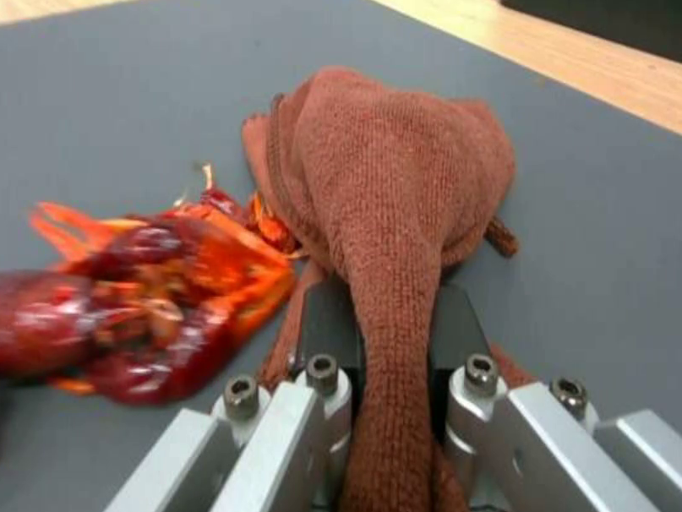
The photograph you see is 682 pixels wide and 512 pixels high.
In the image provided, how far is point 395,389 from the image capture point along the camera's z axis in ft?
0.299

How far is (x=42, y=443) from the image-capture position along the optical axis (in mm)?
115

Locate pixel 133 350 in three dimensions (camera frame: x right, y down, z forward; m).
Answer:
(-0.063, 0.022, 0.125)

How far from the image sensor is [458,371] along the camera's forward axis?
0.302ft

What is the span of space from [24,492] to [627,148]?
28.9 centimetres

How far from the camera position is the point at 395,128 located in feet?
0.427

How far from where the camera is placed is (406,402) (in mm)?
90

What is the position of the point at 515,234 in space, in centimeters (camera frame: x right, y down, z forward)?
(7.7, -0.7, 17.9)

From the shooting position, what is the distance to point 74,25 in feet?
1.062

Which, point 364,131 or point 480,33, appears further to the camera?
point 480,33

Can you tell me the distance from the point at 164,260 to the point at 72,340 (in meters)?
0.031

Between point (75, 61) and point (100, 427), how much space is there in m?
0.240

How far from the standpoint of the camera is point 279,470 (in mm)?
65

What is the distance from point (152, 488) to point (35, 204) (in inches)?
6.48

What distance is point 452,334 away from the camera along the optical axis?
10.1 cm

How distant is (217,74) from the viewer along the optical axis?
0.274 meters

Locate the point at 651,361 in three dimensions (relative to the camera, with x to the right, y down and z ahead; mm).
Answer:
(106, 27, 138)

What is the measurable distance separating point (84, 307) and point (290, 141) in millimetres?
80

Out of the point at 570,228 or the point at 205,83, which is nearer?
the point at 570,228

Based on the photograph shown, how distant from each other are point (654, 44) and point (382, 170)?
33.0cm

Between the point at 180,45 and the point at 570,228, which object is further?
the point at 180,45

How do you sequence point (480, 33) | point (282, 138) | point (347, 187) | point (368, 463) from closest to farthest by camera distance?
1. point (368, 463)
2. point (347, 187)
3. point (282, 138)
4. point (480, 33)

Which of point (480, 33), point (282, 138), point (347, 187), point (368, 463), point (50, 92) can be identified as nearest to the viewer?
point (368, 463)
